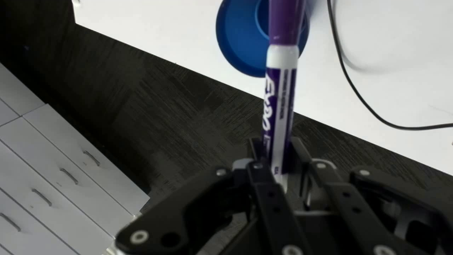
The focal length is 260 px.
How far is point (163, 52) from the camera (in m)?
0.344
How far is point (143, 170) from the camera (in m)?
1.572
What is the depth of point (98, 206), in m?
1.329
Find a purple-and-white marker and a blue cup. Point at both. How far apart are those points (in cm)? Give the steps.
Purple-and-white marker: at (276, 129), depth ≈ 14.5 cm
Blue cup: at (242, 14), depth ≈ 23.6 cm
Difference across the image ≈ 10.5 cm
Depth difference = 23.6 - 14.5 = 9.1 cm
Straight-line distance = sqrt(difference across the image^2 + depth difference^2) = sqrt(10.5^2 + 9.1^2) = 13.9 cm
